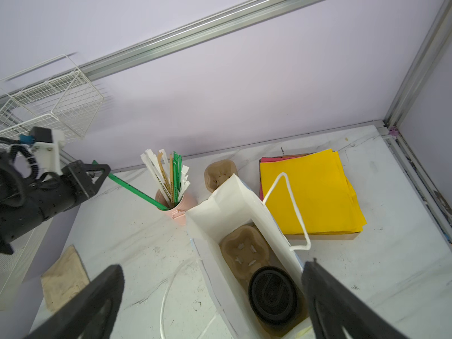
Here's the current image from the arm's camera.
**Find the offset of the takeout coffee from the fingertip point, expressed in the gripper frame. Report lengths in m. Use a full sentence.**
Relative to the jaws and in their own frame, the takeout coffee is 0.118 m to the right, 0.266 m down and 0.148 m forward.

